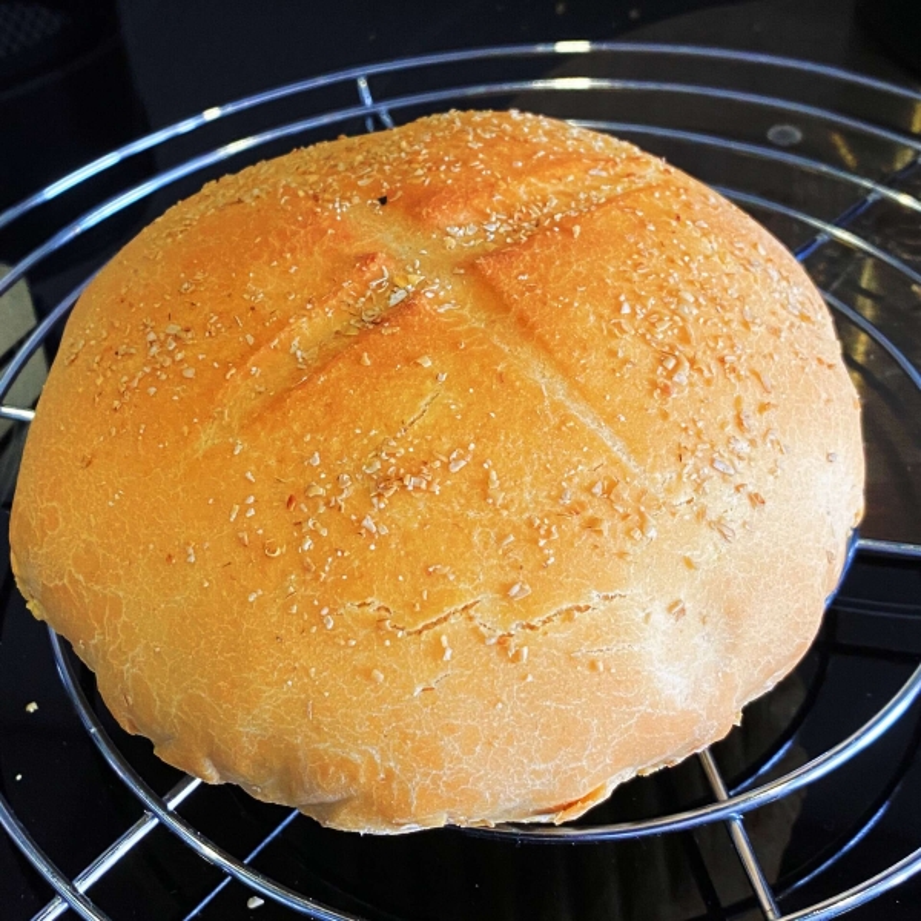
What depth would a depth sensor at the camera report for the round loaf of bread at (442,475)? 37.9 centimeters
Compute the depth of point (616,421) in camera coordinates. 38.7 centimeters
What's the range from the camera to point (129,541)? 38.9 centimeters
